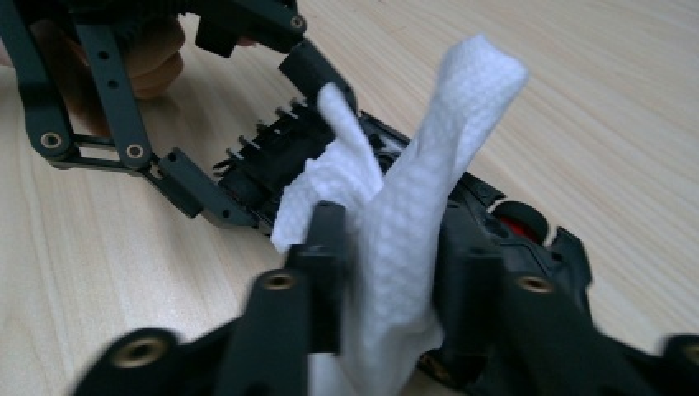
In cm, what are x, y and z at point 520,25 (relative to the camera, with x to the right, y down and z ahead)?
(13.1, -13.2, 27.1)

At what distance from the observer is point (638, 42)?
0.26 meters

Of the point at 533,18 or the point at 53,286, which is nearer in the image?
the point at 53,286

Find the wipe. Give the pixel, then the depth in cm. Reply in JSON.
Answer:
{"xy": [412, 223], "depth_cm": 8.2}

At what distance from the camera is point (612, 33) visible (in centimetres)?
26.6

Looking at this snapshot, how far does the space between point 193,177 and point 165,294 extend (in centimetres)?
5.4

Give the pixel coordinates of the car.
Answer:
(495, 215)

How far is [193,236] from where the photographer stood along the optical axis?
16.1cm

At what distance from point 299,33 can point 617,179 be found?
0.17m

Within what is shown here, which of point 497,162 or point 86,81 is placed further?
point 497,162

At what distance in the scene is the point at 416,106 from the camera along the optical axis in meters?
0.21

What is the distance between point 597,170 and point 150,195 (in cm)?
22.7

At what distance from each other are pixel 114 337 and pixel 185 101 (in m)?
0.14

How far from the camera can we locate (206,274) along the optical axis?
150 mm

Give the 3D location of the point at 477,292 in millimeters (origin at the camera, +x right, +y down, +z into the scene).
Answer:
(26, 19, 72)

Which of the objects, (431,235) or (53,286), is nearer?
(431,235)

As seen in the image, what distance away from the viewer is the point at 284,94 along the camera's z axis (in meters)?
0.22

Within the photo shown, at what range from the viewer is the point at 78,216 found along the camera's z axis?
0.17 metres

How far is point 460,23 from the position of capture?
0.27m
